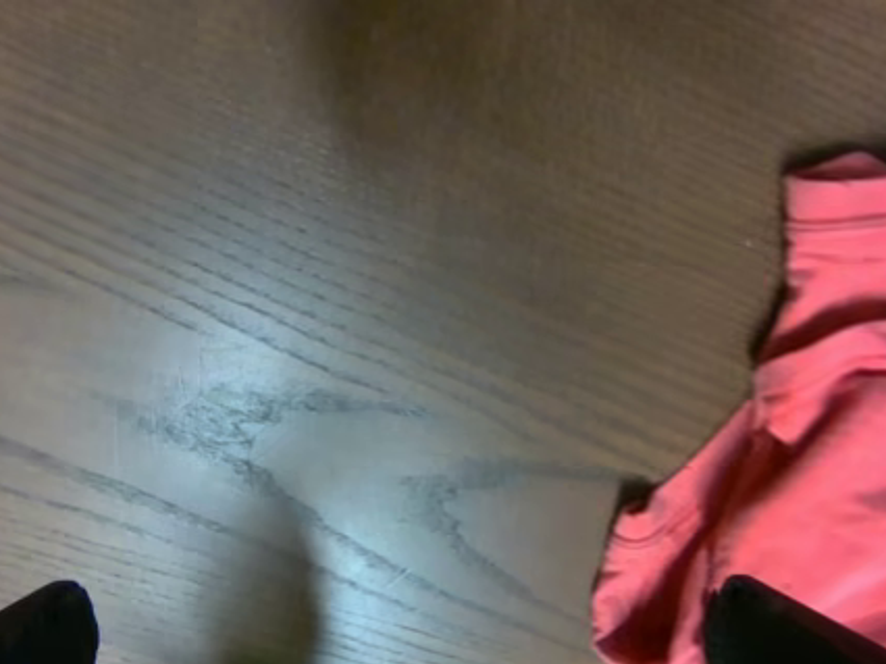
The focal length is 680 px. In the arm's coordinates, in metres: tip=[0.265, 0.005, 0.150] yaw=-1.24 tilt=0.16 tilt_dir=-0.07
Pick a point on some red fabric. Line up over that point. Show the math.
Red fabric: at (870, 490)
Going straight down, the gripper lands at: (371, 332)
Offset right in the picture ≈ 0.172 m
Offset up in the picture ≈ -0.045 m
Picture right, in the arm's axes = (cos(yaw), sin(yaw)) = (cos(-1.24), sin(-1.24)) = (0.325, -0.946)
Picture up, in the arm's axes = (-sin(yaw), cos(yaw)) = (0.946, 0.325)
Move = offset right × picture right + offset up × picture up = 0.172 × (0.325, -0.946) + (-0.045) × (0.946, 0.325) = (0.013, -0.177) m
Target = tip + move = (0.265, 0.005) + (0.013, -0.177) = (0.278, -0.172) m
Length of the move = √(0.013² + (-0.177)²) = 0.177 m
Lined up before moving (within 0.02 m)? 0.177 ≥ 0.02, so no
